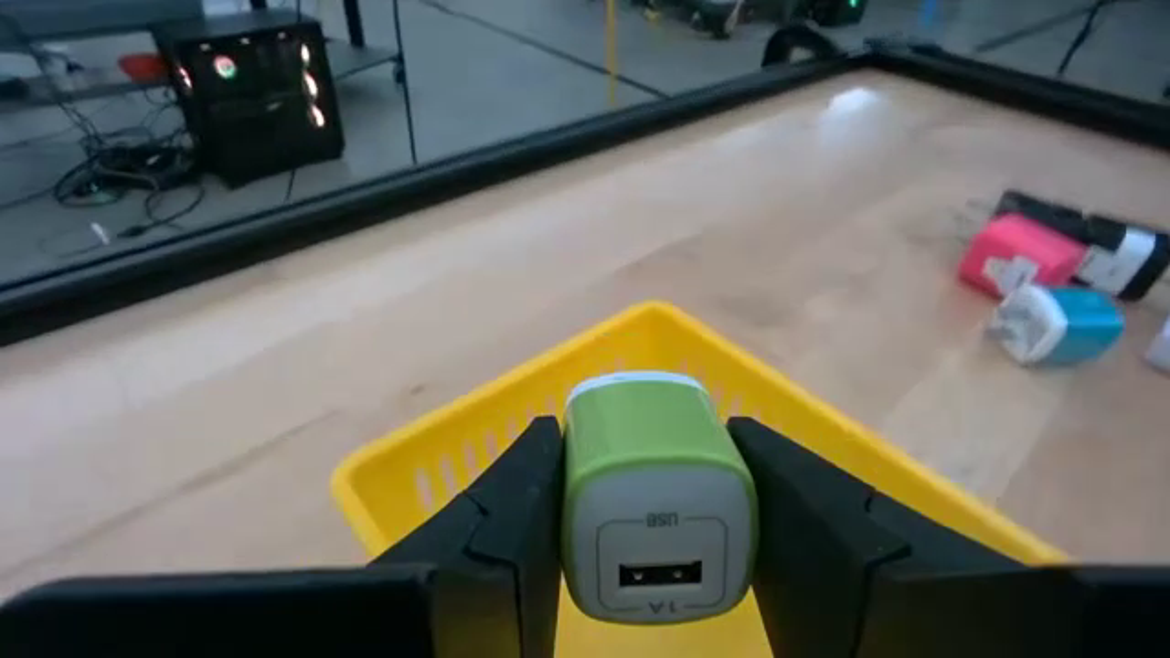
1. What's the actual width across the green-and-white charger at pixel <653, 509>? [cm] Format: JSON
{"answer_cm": 2.8}
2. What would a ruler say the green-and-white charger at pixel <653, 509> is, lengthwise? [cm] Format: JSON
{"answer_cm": 4.2}
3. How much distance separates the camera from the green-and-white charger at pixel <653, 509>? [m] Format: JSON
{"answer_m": 0.085}
